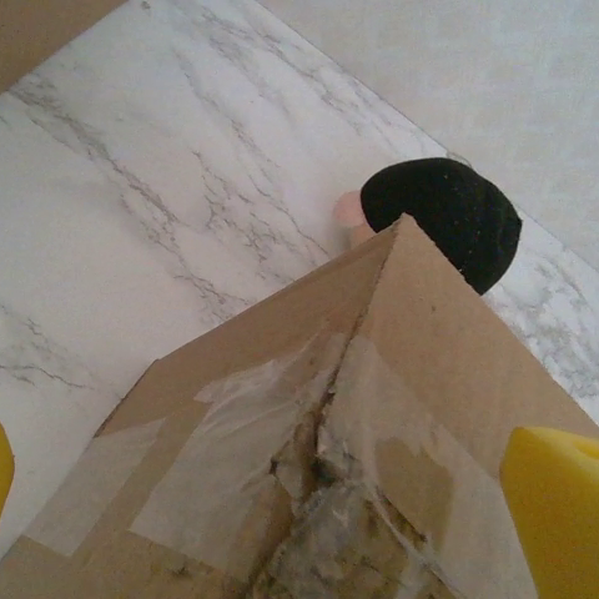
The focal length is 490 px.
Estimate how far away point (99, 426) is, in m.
0.222
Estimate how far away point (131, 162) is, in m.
0.280
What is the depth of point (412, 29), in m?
0.397
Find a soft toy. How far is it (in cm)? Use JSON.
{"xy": [468, 217], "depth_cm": 28.9}
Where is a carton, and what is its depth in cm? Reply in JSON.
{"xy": [357, 486], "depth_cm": 7.9}
